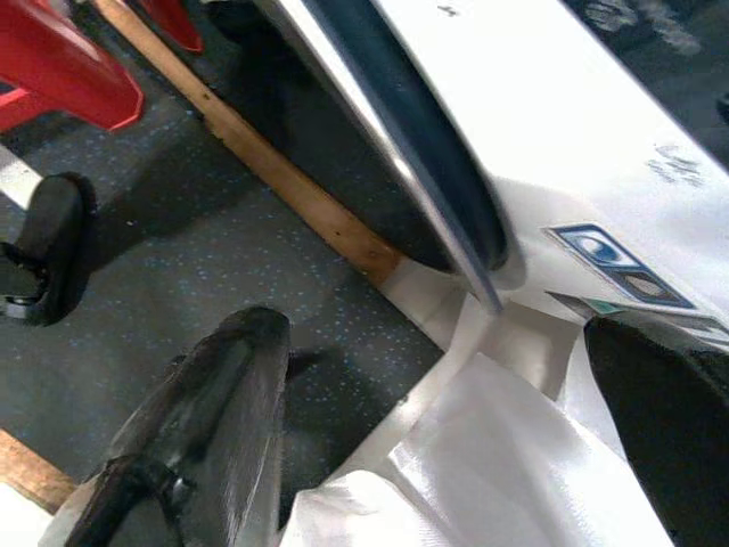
Given the spot at 685,203 and the wooden strip at 285,182, return the one farther from the camera. Tell me briefly.
Answer: Probably the wooden strip at 285,182.
Compute the depth of the spot at 548,269 in camera coordinates. Answer in a sentence.
Answer: It's 208 millimeters away.
Depth of the spot at 3,236 from the viewer? Tell me briefly.
Answer: Estimated at 592 millimeters.
How far is the spot at 81,462 from me, looking through this camera? Answer in a sentence.
Answer: The spot at 81,462 sits about 614 millimeters away.
